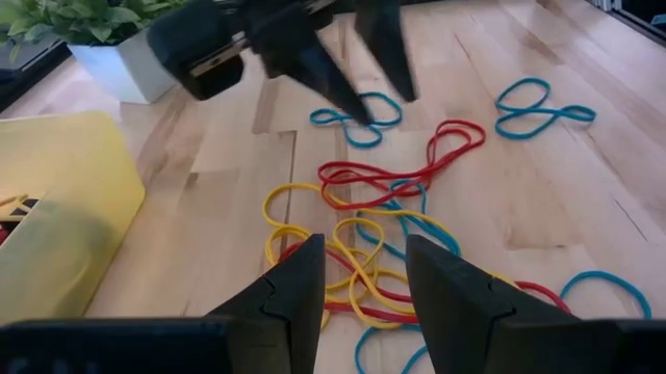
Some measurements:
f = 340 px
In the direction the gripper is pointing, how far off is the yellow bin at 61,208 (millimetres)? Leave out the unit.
69
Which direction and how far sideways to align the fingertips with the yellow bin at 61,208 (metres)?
left 0.16
